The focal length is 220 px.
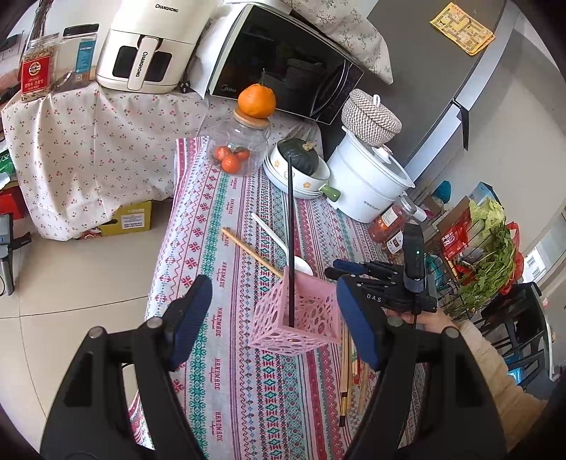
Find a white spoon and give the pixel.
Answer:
[302, 266]

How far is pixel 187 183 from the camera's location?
1.345 ft

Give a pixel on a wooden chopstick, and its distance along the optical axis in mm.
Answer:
[251, 251], 348 mm

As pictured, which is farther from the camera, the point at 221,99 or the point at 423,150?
the point at 423,150

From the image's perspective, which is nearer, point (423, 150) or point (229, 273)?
point (229, 273)

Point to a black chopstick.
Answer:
[290, 230]

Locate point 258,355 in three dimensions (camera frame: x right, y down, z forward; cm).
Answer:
(-2.0, 17.3, 24.7)

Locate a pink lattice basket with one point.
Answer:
(294, 315)

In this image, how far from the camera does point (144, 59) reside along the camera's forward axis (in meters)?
0.27

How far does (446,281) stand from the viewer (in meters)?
0.51

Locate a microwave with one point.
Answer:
(283, 64)

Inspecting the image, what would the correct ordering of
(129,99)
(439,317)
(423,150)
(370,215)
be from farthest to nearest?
(423,150), (370,215), (129,99), (439,317)

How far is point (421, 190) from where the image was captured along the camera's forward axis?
0.86 m

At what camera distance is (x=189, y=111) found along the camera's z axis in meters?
0.47

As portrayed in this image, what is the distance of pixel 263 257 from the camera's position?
1.184 feet

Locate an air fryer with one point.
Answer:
(149, 46)

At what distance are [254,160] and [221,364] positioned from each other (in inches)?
17.30

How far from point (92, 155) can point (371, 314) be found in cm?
60.6

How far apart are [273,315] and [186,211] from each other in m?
0.23

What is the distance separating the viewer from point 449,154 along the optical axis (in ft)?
2.28

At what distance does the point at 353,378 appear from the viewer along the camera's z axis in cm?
26.8

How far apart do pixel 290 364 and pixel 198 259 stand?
0.20 m

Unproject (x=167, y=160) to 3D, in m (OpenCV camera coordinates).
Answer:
(-0.300, -0.175, 0.548)
